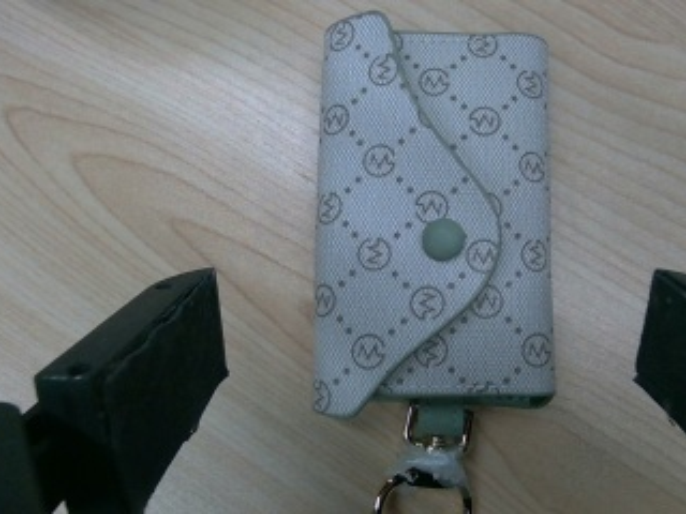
<question>Tell me which is smaller in real life, the grey patterned pouch or the round snap button.</question>
<answer>round snap button</answer>
<question>So if the round snap button near (442,234) were to go to where the grey patterned pouch near (431,270) is, what's that move in the camera's left/right, up/down and forward/back? Give it in metres. Positive means right and up and forward.</question>
<answer>-0.003, -0.009, +0.000</answer>
